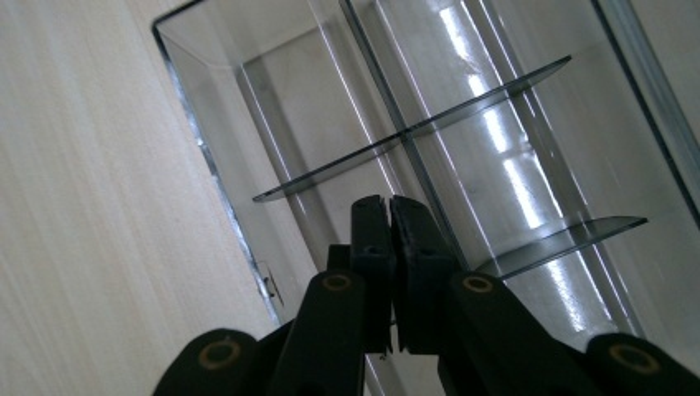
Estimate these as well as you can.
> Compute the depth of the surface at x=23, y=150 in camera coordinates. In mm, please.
166 millimeters.
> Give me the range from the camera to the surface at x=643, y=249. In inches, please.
5.5 inches.
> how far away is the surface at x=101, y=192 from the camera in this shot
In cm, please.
16.2 centimeters.
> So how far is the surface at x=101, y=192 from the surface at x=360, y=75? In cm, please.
12.8 centimeters.
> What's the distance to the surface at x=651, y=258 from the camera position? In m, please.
0.139 meters.
